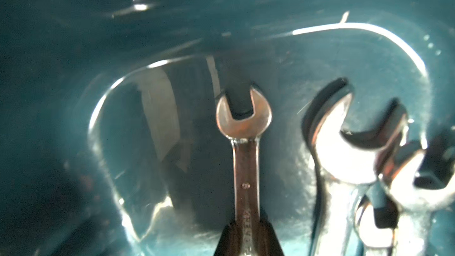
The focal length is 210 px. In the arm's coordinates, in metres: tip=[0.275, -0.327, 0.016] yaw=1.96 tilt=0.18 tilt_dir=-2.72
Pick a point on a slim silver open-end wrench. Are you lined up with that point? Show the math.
Slim silver open-end wrench: at (246, 181)
Where the gripper would land: (248, 233)
Offset right in the picture ≈ 0.000 m
Offset up in the picture ≈ 0.028 m
Picture right, in the arm's axes = (cos(yaw), sin(yaw)) = (cos(1.96), sin(1.96)) = (-0.379, 0.925)
Picture up, in the arm's axes = (-sin(yaw), cos(yaw)) = (-0.925, -0.379)
Move = offset right * picture right + offset up * picture up = 0.000 * (-0.379, 0.925) + 0.028 * (-0.925, -0.379) = (-0.026, -0.011) m
New position = tip + move = (0.275, -0.327) + (-0.026, -0.011) = (0.249, -0.338) m
Length of the move = sqrt((-0.026)^2 + (-0.011)^2) = 0.028 m
Lined up (within 0.02 m)? 0.028 >= 0.02, so no
